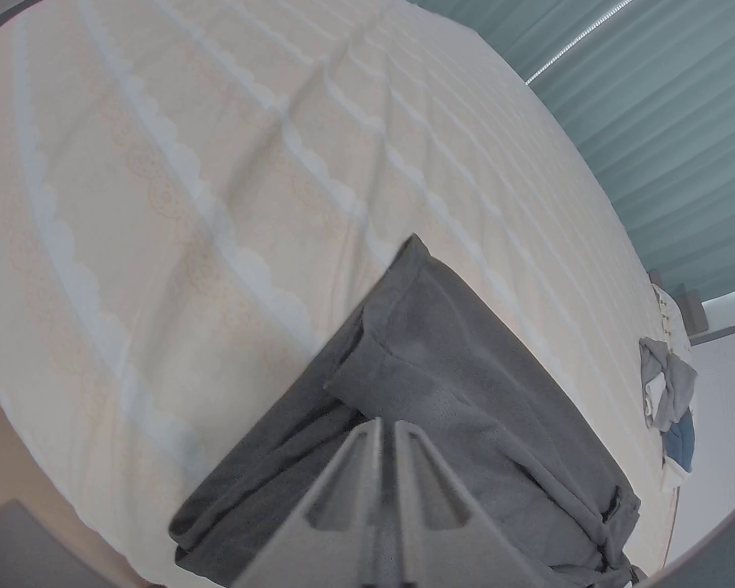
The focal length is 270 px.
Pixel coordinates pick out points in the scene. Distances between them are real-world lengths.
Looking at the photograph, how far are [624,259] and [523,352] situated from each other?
84.4cm

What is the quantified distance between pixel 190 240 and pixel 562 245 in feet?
1.414

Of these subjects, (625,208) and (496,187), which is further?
(625,208)

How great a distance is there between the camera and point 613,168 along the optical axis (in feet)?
3.200

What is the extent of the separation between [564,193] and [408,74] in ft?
1.265

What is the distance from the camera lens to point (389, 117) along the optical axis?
8.60 inches

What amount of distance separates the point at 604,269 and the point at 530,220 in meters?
0.313

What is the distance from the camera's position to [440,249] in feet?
0.639

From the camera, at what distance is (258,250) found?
13.2 centimetres

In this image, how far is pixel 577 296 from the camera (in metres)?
0.306

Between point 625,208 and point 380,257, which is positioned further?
point 625,208

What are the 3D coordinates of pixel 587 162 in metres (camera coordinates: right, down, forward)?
(1.153, -0.699, 1.052)

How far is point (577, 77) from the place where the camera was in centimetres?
82.4

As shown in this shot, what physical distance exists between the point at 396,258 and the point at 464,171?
0.153 meters

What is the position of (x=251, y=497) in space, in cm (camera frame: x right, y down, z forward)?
(-4.5, 7.6, 8.2)

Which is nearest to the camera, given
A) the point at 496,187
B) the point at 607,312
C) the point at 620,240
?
the point at 496,187

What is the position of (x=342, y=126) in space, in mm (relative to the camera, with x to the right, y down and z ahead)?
(-20, -128, 186)

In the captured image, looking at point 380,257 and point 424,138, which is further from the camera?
point 424,138

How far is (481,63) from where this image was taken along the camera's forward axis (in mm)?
531

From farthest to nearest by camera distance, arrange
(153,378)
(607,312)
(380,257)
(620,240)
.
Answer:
(620,240) → (607,312) → (380,257) → (153,378)

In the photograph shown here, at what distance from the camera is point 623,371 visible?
344 millimetres

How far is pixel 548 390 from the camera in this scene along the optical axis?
0.584 ft

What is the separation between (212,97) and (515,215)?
311 mm
